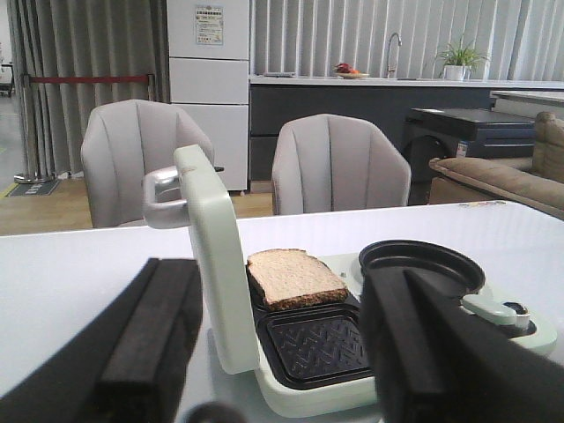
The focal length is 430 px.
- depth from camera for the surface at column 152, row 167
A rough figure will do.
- 170 centimetres
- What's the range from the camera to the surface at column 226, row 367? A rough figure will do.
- 36 centimetres
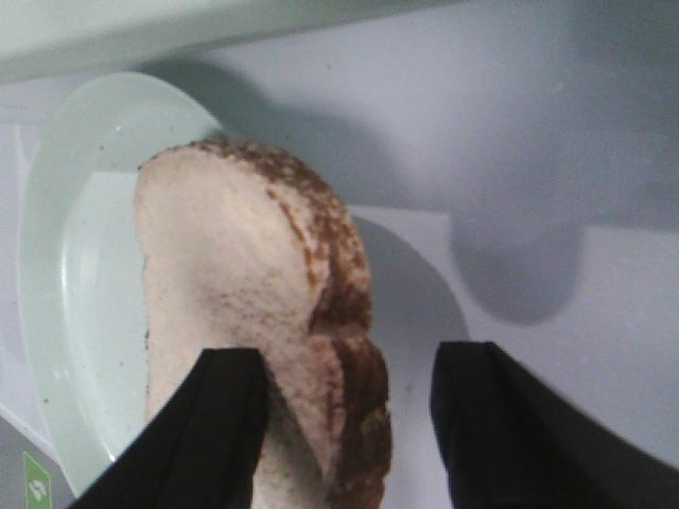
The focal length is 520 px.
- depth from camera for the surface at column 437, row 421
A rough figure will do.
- 10 centimetres
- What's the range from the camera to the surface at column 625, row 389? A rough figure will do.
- 11 centimetres
